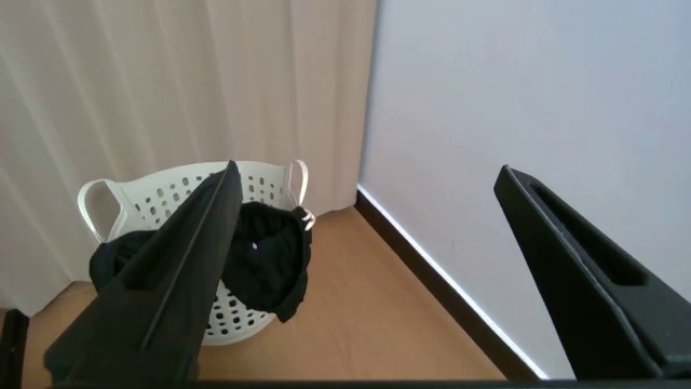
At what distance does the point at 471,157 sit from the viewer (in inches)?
30.32

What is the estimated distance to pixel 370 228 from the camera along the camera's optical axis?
4.063 feet

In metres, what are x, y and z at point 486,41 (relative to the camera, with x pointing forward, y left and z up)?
(0.656, -0.269, 0.289)

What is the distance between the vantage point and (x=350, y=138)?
1099 millimetres

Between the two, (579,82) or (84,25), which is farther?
(84,25)

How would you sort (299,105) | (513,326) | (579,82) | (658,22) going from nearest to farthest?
(658,22)
(579,82)
(513,326)
(299,105)

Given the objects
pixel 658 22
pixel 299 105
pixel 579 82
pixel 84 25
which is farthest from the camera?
pixel 299 105

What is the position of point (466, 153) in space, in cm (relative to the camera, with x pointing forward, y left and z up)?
(78.0, -27.4, 9.1)

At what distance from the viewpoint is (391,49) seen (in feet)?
2.956

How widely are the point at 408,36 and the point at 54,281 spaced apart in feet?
3.646

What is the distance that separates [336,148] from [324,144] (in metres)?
0.052

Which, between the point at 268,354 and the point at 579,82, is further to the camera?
the point at 268,354

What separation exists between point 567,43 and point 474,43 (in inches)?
7.17

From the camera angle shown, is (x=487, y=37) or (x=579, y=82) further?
(x=487, y=37)

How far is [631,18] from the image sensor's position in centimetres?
45.9

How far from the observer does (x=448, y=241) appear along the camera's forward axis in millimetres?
925

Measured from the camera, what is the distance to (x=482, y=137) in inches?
28.75

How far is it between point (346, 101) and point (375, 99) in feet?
0.285

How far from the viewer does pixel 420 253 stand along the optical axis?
104.2 centimetres

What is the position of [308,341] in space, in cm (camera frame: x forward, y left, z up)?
(89.6, 9.2, -37.8)

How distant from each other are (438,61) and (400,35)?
147mm

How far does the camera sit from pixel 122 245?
2.163 ft

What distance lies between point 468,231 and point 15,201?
1.053m
